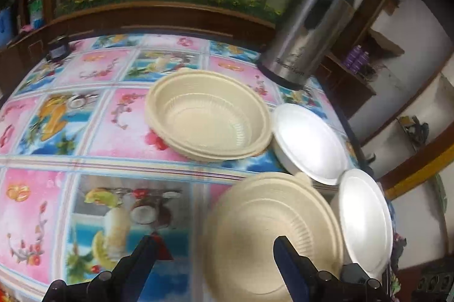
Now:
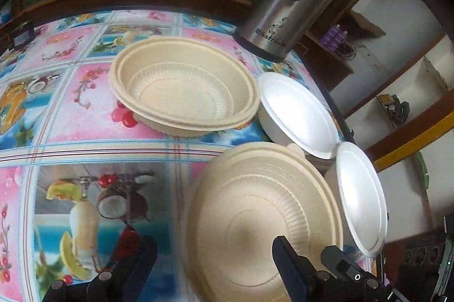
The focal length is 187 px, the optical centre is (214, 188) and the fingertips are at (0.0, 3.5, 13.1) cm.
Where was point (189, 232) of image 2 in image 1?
[206, 241]
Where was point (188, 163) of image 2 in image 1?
[209, 184]
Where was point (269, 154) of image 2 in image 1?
[279, 181]
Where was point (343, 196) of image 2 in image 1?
[343, 220]
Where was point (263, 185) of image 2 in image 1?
[274, 208]
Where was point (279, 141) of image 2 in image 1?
[289, 169]
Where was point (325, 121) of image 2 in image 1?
[335, 150]
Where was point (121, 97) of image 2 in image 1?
[154, 124]
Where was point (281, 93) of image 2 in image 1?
[296, 124]
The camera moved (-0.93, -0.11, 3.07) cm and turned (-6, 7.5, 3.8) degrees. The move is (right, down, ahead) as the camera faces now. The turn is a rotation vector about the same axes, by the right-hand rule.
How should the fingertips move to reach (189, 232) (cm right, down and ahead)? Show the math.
In image 1: (206, 241)
Lens distortion: too large to triangulate
Estimated depth ≈ 11.0 cm
Right of the camera = (x - centre x) * depth / focal length = (189 - 214) * 11.0 / 187 = -1.5 cm
Down from the camera = (y - centre y) * depth / focal length = (232 - 188) * 11.0 / 187 = 2.6 cm
Offset = (right, down, depth) - fingertips = (-1.5, 2.6, 11.0) - (0.0, 3.5, 13.1) = (-1.5, -0.9, -2.1) cm
Would closing now pinch that exact spot? maybe
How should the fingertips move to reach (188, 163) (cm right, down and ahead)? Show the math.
In image 1: (209, 184)
Lens distortion: small
Without the rotation = (209, 184) rotated by (6, -7.5, -3.8) degrees = (183, 165)
Disparity in x = 183 - 188 = -5 px, too small to triangulate
Estimated depth ≈ 16.4 cm
Right of the camera = (x - centre x) * depth / focal length = (188 - 214) * 16.4 / 187 = -2.3 cm
Down from the camera = (y - centre y) * depth / focal length = (163 - 188) * 16.4 / 187 = -2.2 cm
Offset = (right, down, depth) - fingertips = (-2.3, -2.2, 16.4) - (0.0, 3.5, 13.1) = (-2.3, -5.7, 3.3) cm
Would closing now pinch that exact spot? no
